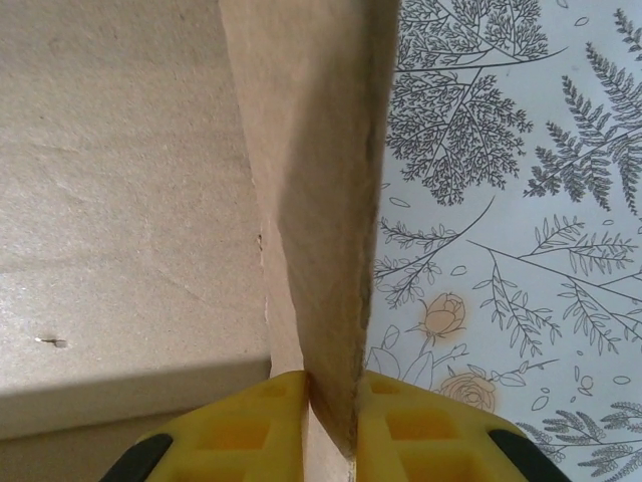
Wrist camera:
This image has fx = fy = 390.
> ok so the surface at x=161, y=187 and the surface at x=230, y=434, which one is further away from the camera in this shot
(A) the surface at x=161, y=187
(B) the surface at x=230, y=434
A
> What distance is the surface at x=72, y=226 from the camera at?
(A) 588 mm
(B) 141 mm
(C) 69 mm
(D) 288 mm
B
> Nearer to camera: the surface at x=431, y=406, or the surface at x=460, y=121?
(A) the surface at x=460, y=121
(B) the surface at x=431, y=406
B
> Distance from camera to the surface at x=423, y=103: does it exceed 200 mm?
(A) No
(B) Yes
A
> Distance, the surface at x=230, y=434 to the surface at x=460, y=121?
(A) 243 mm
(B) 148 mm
B
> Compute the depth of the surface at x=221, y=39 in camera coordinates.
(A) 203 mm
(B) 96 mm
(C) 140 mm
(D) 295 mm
C
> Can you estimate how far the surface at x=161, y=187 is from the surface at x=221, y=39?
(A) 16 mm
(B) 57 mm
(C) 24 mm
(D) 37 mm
B
